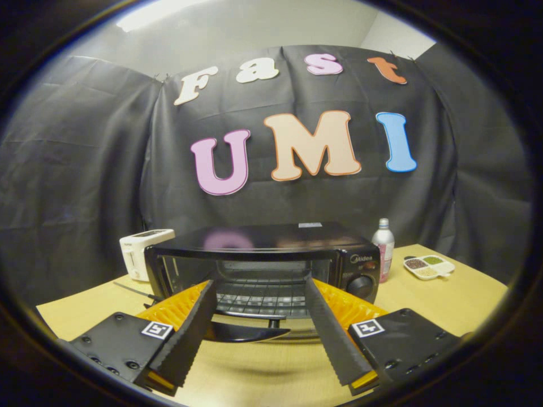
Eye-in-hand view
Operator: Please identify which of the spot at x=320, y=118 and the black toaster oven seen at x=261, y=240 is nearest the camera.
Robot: Between the spot at x=320, y=118 and the black toaster oven seen at x=261, y=240, the one more in the foreground is the black toaster oven seen at x=261, y=240.
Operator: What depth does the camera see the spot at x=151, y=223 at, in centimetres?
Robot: The spot at x=151, y=223 appears at a camera distance of 84.8 centimetres.
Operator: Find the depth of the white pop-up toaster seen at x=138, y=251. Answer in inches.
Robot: In camera coordinates, the white pop-up toaster seen at x=138, y=251 has a depth of 16.8 inches.
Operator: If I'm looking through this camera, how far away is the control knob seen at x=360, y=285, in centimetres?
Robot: From the lens, the control knob seen at x=360, y=285 is about 18.4 centimetres away.
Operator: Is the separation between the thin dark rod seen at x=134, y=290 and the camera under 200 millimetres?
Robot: nope
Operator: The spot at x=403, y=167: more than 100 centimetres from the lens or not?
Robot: nope
